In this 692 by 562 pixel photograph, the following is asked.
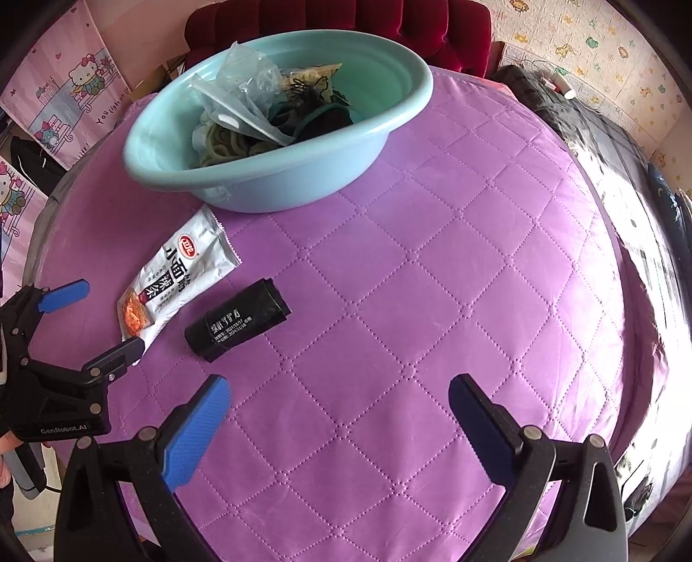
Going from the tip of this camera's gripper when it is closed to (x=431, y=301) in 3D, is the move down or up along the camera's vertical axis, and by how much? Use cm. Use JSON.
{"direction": "up", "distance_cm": 3.6}

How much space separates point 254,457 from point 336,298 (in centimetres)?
13.4

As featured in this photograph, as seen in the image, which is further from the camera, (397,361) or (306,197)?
(306,197)

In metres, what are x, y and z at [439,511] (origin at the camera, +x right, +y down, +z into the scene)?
(0.072, 0.156, 0.139)

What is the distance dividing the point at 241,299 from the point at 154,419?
0.140m

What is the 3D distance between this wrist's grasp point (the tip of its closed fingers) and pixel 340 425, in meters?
0.060

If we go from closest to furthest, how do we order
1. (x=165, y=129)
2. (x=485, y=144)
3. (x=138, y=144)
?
(x=138, y=144)
(x=165, y=129)
(x=485, y=144)

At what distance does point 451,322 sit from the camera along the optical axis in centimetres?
17.8

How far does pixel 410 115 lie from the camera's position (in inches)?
4.92

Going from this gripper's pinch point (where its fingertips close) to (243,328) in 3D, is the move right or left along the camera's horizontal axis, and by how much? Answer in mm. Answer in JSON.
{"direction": "left", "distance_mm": 68}

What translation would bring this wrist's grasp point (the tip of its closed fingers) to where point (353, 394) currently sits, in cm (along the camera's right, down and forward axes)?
(0.7, 2.7, 4.2)

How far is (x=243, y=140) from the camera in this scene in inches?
8.00

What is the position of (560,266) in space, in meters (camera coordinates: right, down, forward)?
(0.200, -0.031, 0.181)

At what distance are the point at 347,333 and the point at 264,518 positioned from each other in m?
0.163

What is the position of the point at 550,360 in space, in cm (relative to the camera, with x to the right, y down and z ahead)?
(16.6, 4.9, 16.0)

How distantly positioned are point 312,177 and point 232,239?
94 millimetres

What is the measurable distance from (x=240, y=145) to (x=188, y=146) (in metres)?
0.075

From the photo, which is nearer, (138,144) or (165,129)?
(138,144)

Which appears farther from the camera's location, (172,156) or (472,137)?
(472,137)

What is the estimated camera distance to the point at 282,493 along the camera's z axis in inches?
6.03

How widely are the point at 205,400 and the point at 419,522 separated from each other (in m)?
0.175

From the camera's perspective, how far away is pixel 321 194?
20.1cm

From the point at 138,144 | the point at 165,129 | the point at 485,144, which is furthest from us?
the point at 485,144

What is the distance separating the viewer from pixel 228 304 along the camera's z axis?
0.562 feet

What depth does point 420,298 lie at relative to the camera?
0.609 ft

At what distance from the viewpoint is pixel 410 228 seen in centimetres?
20.3

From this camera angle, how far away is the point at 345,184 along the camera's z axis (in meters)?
0.206
